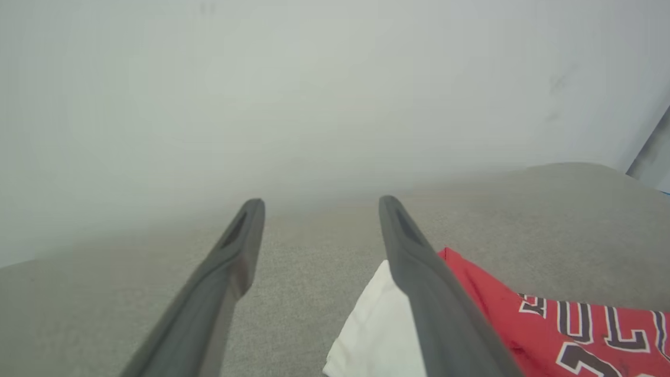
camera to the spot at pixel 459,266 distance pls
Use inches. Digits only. 11.0
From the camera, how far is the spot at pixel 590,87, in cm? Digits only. 66.3
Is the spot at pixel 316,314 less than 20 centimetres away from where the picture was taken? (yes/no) No
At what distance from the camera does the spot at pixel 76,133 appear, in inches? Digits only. 16.9
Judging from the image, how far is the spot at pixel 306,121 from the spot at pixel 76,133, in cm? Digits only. 35.8
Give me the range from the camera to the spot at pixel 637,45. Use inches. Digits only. 25.0
